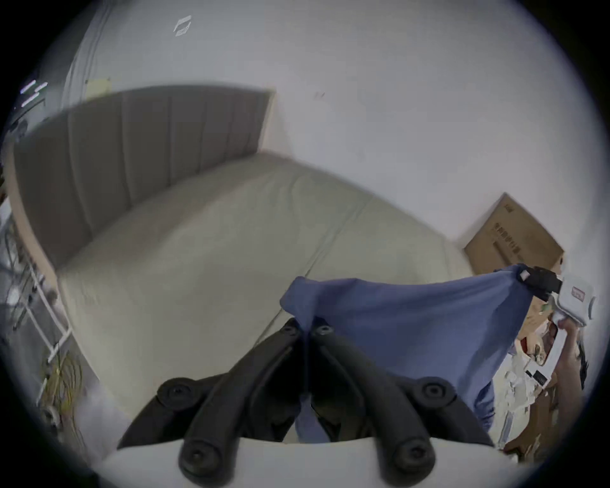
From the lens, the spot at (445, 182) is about 773 mm away.
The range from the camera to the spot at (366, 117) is 741 mm.
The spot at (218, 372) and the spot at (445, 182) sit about 1205 mm from each other.
